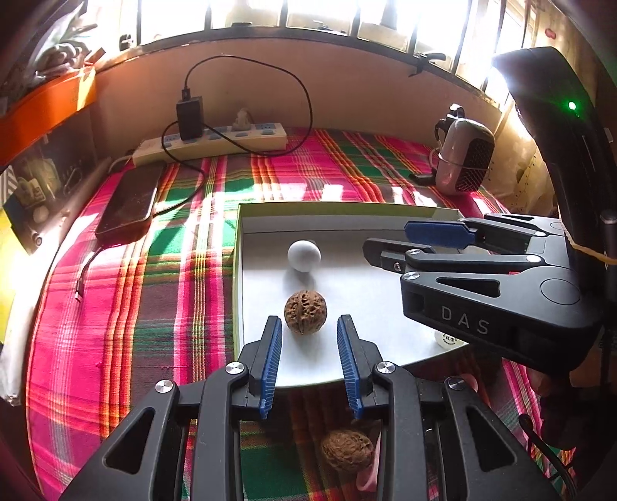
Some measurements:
toward the power strip at column 264, row 136, the camera-relative depth direction for the white ball at column 303, row 254: farther
Pushing the power strip at column 264, row 136 to the walnut at column 305, row 308 moves it, in depth from the camera, closer
Vertical direction in the photo, the power strip at column 264, row 136 to the white ball at column 303, row 254: down.
Vertical direction of the walnut at column 305, row 308 from the power strip at column 264, row 136 in the frame: down
